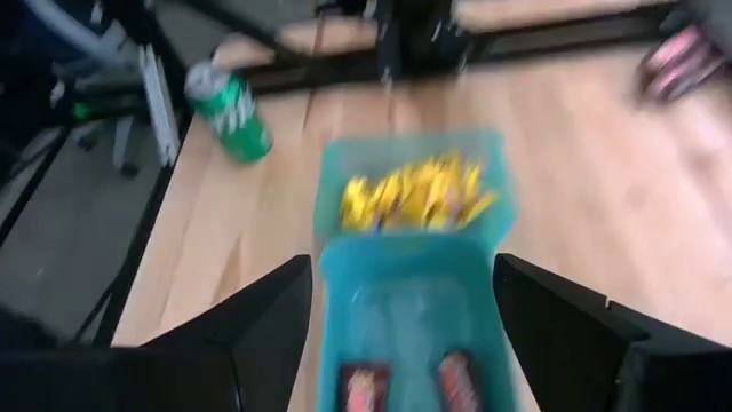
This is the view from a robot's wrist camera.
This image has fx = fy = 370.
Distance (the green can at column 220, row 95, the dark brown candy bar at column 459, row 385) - 373 mm
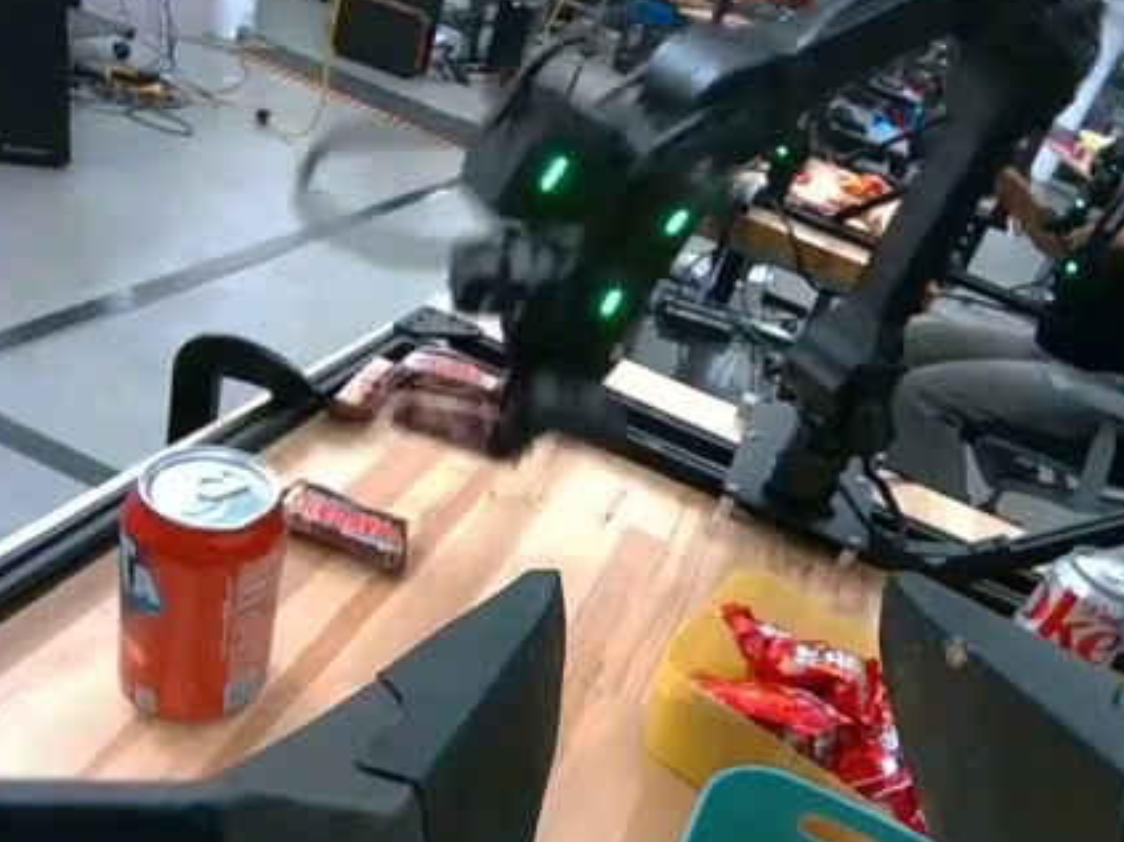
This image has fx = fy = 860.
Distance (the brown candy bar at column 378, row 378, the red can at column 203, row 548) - 347 mm
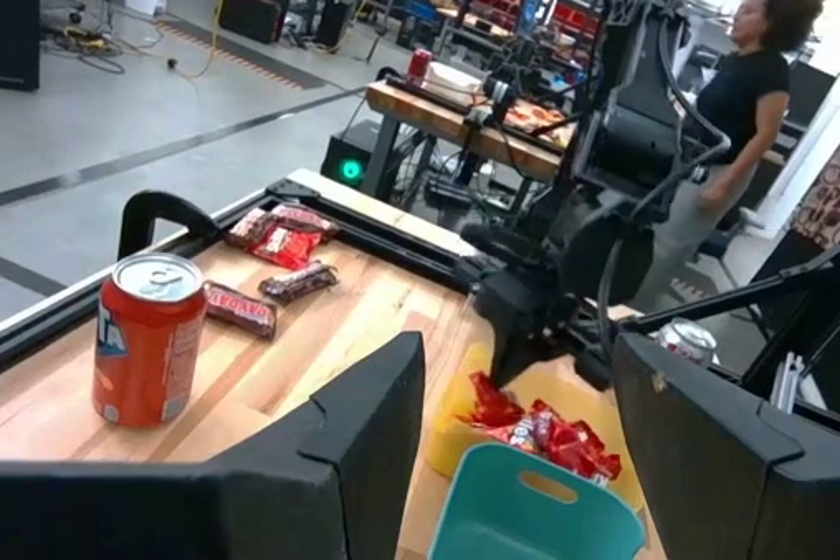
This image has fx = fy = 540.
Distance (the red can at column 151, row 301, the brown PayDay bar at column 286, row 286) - 250 mm
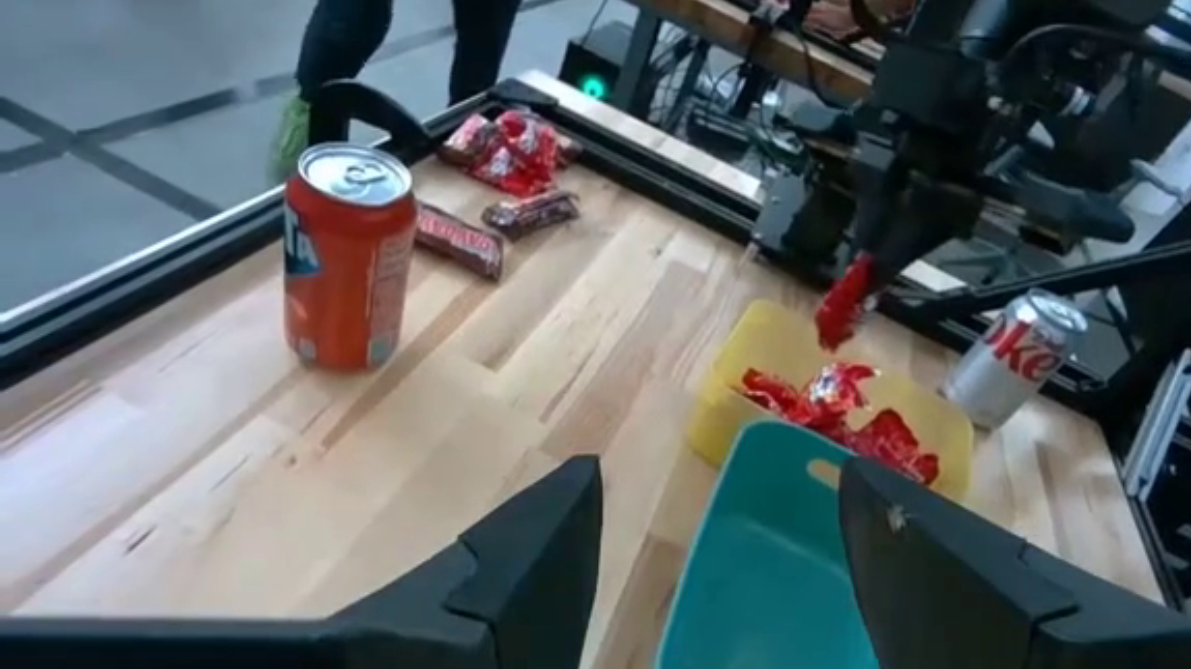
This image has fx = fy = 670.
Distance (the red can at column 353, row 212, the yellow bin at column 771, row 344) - 303 mm
